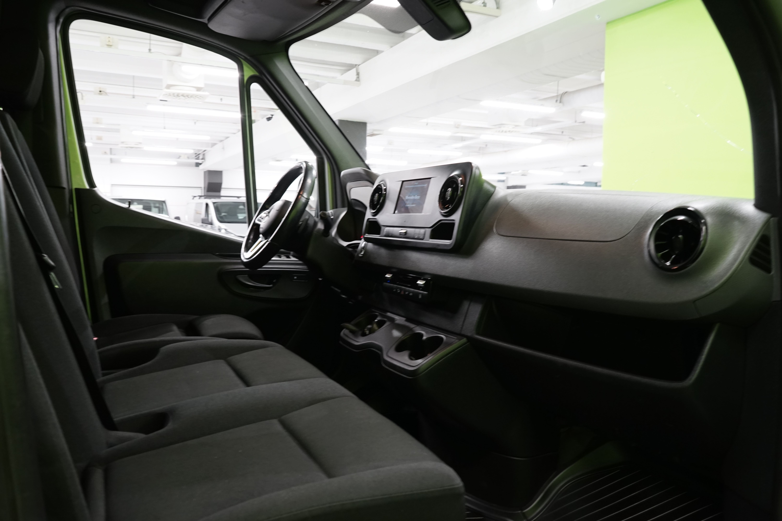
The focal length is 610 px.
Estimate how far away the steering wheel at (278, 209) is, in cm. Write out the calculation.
Endpoints: (313, 166), (244, 265)
Actual span ≈ 38.4 cm
Span in the image = √((313 − 244)² + (265 − 166)²) = 121 px
Depth = focal length × actual span / span in the image = 610 × 38.4 / 121 = 193.6 cm
